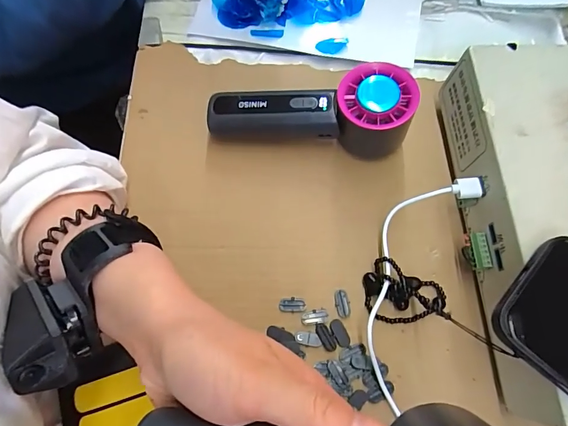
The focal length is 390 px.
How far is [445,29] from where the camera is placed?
374 millimetres

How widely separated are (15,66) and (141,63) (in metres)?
0.120

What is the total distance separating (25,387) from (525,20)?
1.600 feet

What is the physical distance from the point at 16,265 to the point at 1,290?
0.149ft

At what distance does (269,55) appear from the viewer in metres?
0.354

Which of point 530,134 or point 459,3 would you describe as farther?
point 459,3

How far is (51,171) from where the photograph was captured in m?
0.242

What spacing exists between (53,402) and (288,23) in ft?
1.179

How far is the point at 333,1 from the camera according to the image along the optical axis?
363 millimetres

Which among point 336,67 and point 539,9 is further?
point 539,9

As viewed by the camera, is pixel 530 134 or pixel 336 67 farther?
pixel 336 67

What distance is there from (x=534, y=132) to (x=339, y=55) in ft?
0.565

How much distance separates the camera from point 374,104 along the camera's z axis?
27.6 cm

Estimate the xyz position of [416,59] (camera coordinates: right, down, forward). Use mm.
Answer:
(121, -140, 354)

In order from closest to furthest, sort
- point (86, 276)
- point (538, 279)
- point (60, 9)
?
point (86, 276) < point (538, 279) < point (60, 9)

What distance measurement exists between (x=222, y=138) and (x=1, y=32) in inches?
8.26

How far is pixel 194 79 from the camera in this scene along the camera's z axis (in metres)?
0.344

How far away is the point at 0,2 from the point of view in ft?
1.017

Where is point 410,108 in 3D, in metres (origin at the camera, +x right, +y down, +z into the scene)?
(0.088, -0.072, 0.270)

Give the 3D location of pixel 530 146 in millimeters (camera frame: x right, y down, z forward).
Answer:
(161, -43, 253)

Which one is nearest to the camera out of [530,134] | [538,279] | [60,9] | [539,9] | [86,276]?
[86,276]

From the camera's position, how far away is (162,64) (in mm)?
352

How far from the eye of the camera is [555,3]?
0.385m
